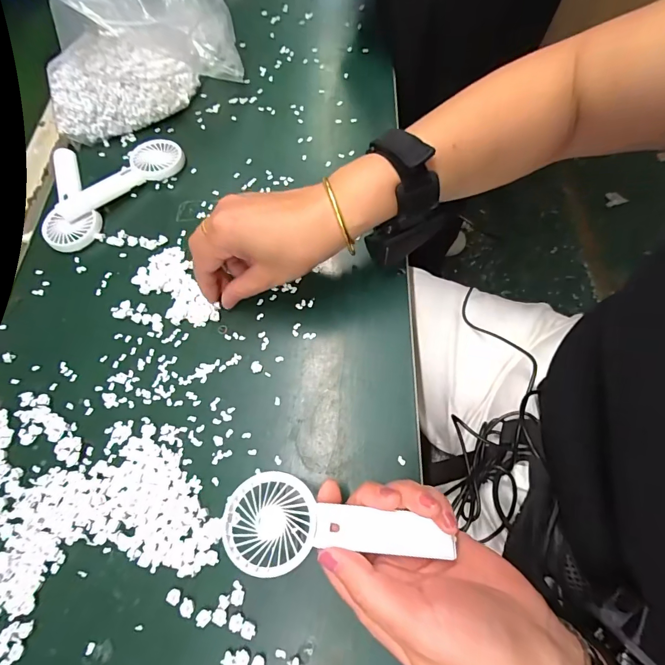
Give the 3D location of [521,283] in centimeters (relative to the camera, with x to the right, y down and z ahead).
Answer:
(58.9, -15.4, 117.2)

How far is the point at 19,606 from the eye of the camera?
267mm

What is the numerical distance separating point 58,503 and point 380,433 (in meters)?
0.256

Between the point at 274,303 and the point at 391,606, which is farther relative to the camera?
the point at 274,303

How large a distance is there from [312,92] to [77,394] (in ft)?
1.380

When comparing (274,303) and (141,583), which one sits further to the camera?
(274,303)

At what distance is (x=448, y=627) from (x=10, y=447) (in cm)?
35.2

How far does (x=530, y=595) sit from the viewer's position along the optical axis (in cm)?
21.6

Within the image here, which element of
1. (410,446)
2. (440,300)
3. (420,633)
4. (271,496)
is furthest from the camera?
(440,300)

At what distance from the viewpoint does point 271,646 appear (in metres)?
0.250

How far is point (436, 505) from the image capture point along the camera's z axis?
224 millimetres

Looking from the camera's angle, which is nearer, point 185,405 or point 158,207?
point 185,405

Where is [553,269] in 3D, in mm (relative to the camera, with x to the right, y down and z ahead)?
(694, -197, 1184)

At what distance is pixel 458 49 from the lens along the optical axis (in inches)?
19.70

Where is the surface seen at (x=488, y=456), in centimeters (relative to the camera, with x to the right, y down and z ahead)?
(14.7, 11.6, 35.4)

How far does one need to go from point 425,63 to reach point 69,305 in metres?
0.539

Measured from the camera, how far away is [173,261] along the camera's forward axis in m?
0.374

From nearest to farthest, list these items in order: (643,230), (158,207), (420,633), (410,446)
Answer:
(420,633)
(410,446)
(158,207)
(643,230)

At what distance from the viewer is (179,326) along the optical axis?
0.348 metres

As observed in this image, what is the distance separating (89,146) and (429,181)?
0.410 m

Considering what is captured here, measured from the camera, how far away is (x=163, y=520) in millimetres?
282

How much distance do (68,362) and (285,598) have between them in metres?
0.273

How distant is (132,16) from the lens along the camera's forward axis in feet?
1.175
